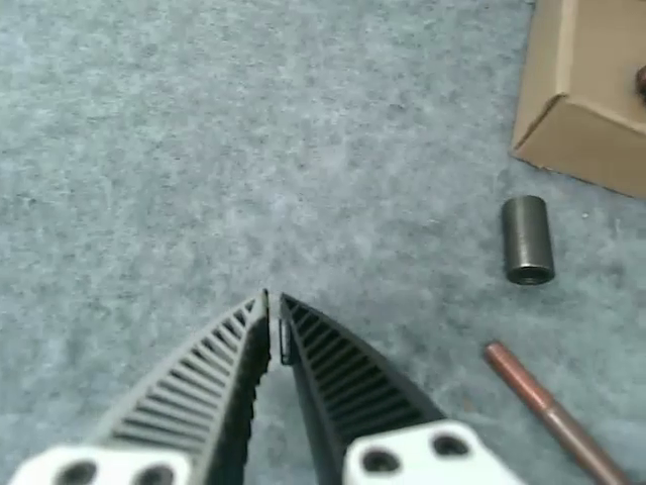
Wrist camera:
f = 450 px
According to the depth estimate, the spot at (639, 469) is 16 centimetres from the camera.
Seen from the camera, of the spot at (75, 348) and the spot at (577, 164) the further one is the spot at (577, 164).
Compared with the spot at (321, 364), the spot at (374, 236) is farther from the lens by 9 centimetres.
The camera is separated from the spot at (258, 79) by 23 centimetres.
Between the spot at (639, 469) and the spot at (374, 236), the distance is 13 centimetres.
